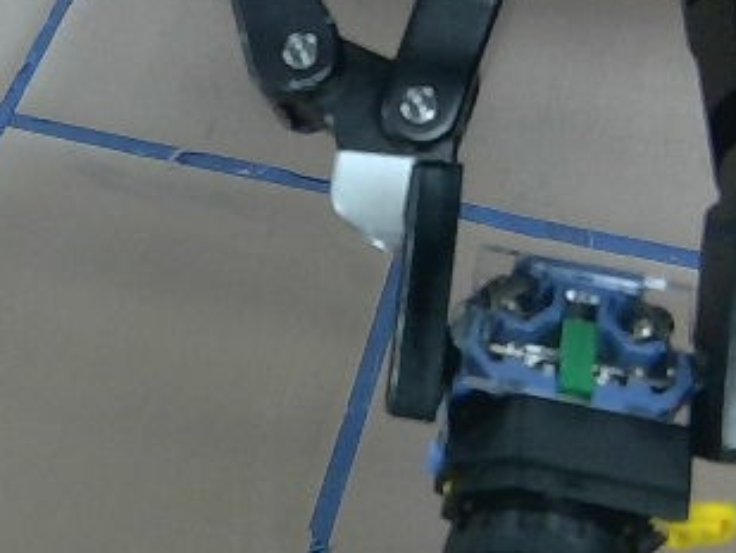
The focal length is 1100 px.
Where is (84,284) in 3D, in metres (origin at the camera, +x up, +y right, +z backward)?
(-0.004, -0.142, -0.542)

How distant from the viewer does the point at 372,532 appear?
0.478 m

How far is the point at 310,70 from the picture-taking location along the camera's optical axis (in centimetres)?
16.6

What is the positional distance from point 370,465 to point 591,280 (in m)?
0.328

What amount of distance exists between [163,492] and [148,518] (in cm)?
1.3

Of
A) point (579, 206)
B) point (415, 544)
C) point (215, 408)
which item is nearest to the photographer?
point (415, 544)

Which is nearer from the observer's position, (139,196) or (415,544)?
(415,544)

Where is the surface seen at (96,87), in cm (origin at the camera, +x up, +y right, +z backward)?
(10.6, -15.2, -60.4)

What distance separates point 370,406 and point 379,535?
59 mm

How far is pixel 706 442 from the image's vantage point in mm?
167

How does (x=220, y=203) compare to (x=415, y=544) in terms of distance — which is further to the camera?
(x=220, y=203)

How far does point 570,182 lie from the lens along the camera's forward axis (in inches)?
22.12

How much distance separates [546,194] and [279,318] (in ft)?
0.483

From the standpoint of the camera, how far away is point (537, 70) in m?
0.598

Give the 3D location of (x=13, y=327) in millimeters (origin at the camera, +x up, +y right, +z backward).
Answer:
(-26, -175, -532)

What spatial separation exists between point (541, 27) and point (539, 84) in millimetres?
40

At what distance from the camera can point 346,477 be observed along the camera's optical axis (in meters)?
0.490

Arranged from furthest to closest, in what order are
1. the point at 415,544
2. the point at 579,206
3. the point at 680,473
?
the point at 579,206, the point at 415,544, the point at 680,473

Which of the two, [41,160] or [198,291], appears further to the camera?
[41,160]

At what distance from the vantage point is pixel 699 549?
1.548ft

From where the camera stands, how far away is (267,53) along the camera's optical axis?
167 millimetres

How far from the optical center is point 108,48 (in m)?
0.617

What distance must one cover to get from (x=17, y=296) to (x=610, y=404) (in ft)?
1.403
